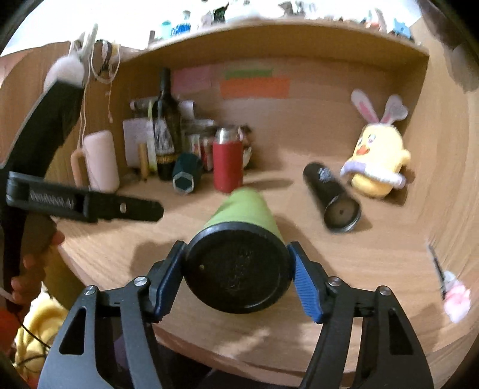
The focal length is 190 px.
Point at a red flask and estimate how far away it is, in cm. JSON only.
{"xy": [227, 145], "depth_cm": 33.2}
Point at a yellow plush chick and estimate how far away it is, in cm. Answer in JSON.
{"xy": [380, 154], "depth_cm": 29.1}
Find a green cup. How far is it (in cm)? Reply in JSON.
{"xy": [238, 268], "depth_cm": 10.2}
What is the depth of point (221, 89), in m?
0.49
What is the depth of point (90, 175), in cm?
33.3
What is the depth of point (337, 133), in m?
0.44
